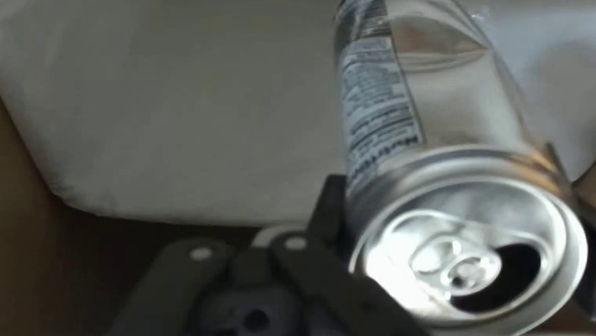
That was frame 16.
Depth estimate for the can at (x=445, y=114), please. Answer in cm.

Around 14.2 cm.

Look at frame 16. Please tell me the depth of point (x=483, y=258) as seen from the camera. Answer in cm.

I'd say 13.8 cm.

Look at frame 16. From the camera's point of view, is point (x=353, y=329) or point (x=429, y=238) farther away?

Point (x=429, y=238), it's more distant.

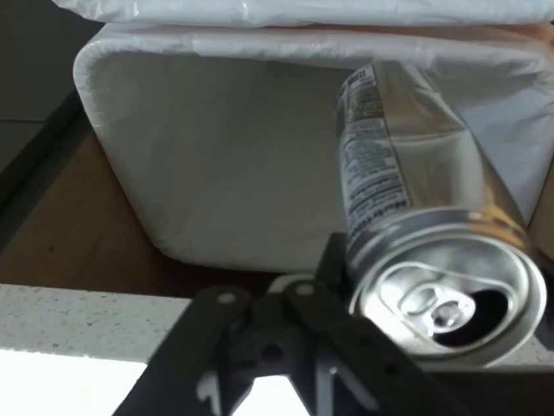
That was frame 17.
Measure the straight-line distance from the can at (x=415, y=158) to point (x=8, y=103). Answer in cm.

Estimated: 39.1 cm.

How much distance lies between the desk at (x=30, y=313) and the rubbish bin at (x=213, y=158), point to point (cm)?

Approximately 26.7 cm.

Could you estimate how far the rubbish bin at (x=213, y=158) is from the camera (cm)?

Maybe 49.6 cm.

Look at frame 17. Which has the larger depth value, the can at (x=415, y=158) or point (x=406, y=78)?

My answer is point (x=406, y=78).

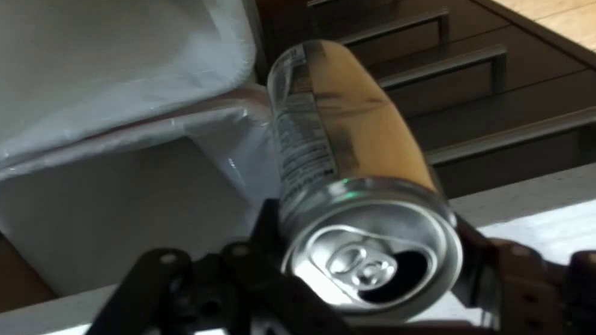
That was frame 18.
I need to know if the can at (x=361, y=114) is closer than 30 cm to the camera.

yes

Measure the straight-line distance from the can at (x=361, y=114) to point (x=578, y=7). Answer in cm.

It comes to 134.6 cm.

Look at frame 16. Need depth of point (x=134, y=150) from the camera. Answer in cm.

Point (x=134, y=150) sits about 41.2 cm away.

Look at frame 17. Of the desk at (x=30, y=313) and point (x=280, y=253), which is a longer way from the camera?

Point (x=280, y=253) is deeper.

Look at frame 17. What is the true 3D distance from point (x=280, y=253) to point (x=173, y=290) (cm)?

My estimate is 12.7 cm.

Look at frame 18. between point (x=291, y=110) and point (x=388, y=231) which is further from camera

I'd go with point (x=291, y=110).

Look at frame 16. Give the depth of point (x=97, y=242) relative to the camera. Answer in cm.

It's 44.8 cm away.

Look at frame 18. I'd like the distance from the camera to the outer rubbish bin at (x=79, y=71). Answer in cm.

Roughly 55.1 cm from the viewpoint.

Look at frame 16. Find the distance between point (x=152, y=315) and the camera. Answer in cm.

It's about 10.0 cm away.

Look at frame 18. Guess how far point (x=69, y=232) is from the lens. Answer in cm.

59.8 cm or so.

